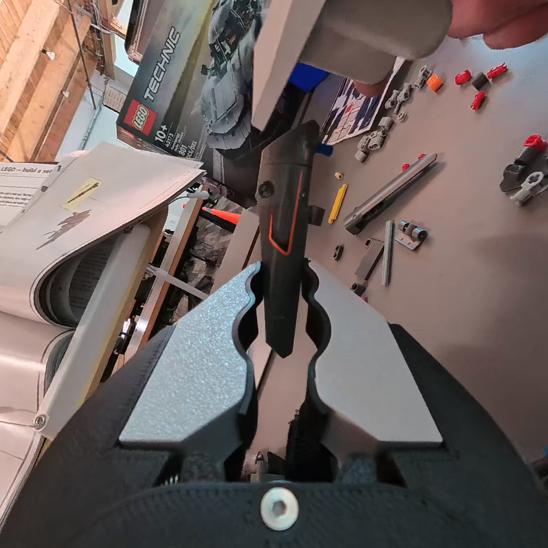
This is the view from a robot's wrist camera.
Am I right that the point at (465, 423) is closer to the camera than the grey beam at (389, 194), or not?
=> Yes
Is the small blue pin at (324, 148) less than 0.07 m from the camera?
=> No
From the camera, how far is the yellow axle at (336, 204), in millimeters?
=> 325
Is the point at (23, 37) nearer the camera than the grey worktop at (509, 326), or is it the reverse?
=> grey worktop at (509, 326)
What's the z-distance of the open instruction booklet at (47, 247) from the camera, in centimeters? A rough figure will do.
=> 29
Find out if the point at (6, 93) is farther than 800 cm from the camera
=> No
